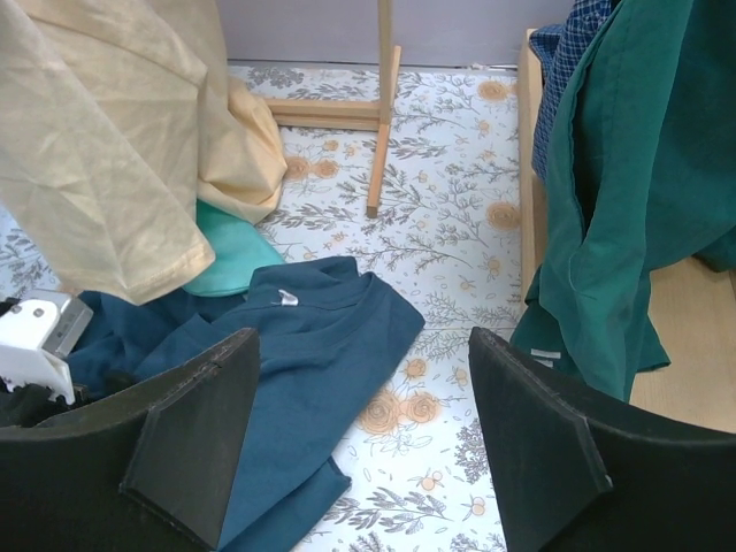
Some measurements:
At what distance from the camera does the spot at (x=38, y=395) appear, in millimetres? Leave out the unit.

313

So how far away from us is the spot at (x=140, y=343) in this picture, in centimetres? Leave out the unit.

42.8

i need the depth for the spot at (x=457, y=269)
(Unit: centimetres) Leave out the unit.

49.8

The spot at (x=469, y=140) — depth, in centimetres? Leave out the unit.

57.6

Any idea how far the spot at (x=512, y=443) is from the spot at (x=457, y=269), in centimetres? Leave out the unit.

40.0

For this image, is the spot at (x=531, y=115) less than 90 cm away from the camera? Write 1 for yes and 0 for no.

1

